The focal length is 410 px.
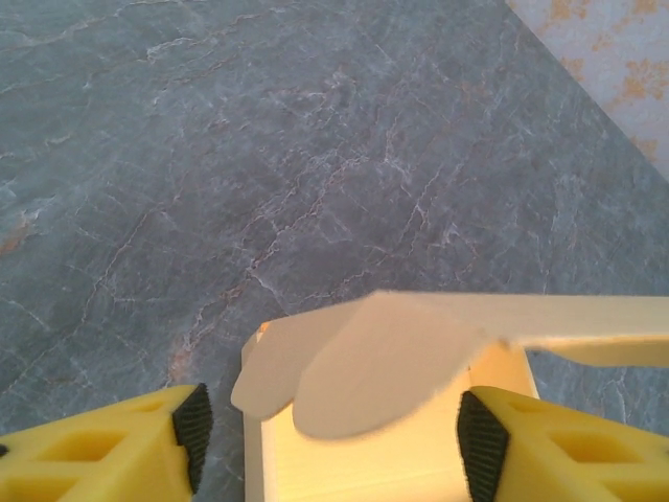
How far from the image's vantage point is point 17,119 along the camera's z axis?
223 mm

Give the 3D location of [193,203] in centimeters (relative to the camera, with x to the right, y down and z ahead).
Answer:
(-8.0, -2.9, 24.1)

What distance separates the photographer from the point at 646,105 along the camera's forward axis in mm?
512

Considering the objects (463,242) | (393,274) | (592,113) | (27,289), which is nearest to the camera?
(27,289)

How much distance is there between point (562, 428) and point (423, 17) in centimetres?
46.4

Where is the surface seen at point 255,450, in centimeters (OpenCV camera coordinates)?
(-3.1, 8.4, 17.4)

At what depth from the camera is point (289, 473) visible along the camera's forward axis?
0.20 metres

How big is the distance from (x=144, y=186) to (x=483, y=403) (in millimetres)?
216

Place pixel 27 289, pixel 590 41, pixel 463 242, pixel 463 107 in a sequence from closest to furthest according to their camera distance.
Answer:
1. pixel 27 289
2. pixel 463 242
3. pixel 463 107
4. pixel 590 41

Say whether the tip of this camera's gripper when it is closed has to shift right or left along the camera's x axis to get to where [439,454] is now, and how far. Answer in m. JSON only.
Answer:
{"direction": "right", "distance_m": 0.061}

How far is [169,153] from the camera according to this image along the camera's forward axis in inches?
9.81

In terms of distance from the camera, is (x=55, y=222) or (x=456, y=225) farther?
(x=456, y=225)

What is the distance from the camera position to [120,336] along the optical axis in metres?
0.20

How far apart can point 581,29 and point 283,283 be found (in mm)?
553

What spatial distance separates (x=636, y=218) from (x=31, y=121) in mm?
524

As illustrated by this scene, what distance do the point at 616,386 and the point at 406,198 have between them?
0.21 meters

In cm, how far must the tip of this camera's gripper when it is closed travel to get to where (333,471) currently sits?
13.5

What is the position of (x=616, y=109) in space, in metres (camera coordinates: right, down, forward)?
(0.378, -0.188, 0.537)

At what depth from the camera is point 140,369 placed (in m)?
0.19

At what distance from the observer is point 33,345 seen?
182 mm

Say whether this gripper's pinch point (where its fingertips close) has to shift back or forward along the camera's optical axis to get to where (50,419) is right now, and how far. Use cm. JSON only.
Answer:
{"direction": "forward", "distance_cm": 8.0}

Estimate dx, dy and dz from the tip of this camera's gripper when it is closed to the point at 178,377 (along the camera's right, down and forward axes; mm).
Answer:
(-75, 26, 105)

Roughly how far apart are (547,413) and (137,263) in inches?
7.86

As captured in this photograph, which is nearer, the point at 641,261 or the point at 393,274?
the point at 393,274

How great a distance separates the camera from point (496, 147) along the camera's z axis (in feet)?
1.25

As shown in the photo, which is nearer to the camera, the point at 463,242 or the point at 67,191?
the point at 67,191

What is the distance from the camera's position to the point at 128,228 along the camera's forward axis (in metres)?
0.22
